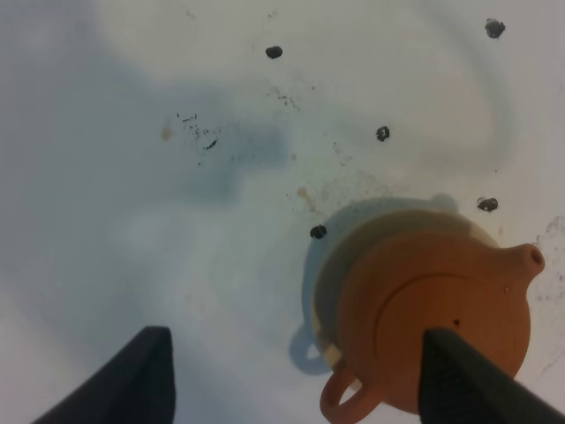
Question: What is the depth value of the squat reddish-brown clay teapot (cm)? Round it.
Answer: 23 cm

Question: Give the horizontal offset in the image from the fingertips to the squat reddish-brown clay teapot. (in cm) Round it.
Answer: 5 cm to the right

